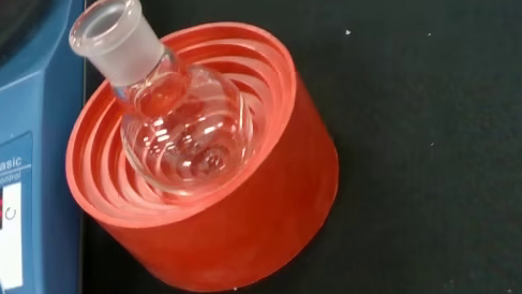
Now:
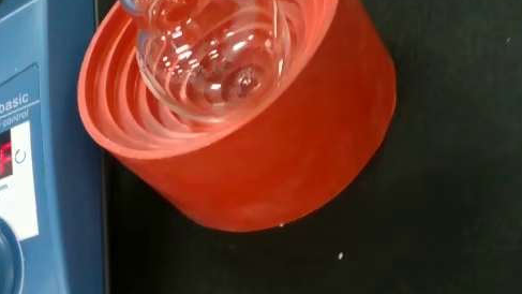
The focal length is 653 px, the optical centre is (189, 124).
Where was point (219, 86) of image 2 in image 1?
[189, 163]
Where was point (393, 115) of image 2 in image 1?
[335, 199]
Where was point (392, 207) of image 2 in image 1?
[329, 280]
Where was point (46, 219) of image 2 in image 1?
[31, 272]
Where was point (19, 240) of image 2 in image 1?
[4, 289]
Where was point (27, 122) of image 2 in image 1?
[18, 183]
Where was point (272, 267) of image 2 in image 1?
out of view
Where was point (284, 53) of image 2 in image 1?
[247, 139]
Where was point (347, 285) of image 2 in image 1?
out of view
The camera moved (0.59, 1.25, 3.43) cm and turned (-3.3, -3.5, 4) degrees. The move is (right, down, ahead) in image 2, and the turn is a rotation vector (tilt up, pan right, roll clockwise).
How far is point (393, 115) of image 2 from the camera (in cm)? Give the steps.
In image 1: (335, 199)
Lens distortion: small
Without the rotation = (335, 199) rotated by (3.3, 3.5, -4) degrees = (380, 150)
Disparity in y = 150 − 115 = 35 px
Pixels from centre = 150 − 124 = 26 px
Depth = (focal length × move down − pixels from centre × move ahead) ÷ disparity = (653 × 1.25 − 26 × 3.43) ÷ 35 = (816.25 − 89.18) ÷ 35 = 727.07 ÷ 35 = 20.8 cm
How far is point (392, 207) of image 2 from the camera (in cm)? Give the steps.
In image 1: (329, 280)
Lens distortion: small
Without the rotation = (329, 280) rotated by (3.3, 3.5, -4) degrees = (379, 231)
Disparity in y = 231 − 207 = 24 px
Pixels from centre = 231 − 124 = 107 px
Depth = (focal length × move down − pixels from centre × move ahead) ÷ disparity = (653 × 1.25 − 107 × 3.43) ÷ 24 = (816.25 − 367.01) ÷ 24 = 449.24 ÷ 24 = 18.7 cm
